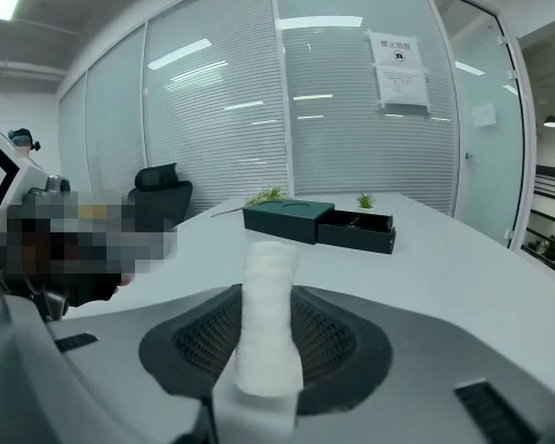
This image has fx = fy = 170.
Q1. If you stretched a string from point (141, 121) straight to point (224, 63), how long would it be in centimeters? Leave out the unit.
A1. 81.3

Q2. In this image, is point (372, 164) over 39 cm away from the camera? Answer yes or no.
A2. yes

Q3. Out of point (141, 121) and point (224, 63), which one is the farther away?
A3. point (141, 121)

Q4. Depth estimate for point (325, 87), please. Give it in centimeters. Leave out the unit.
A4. 79.9

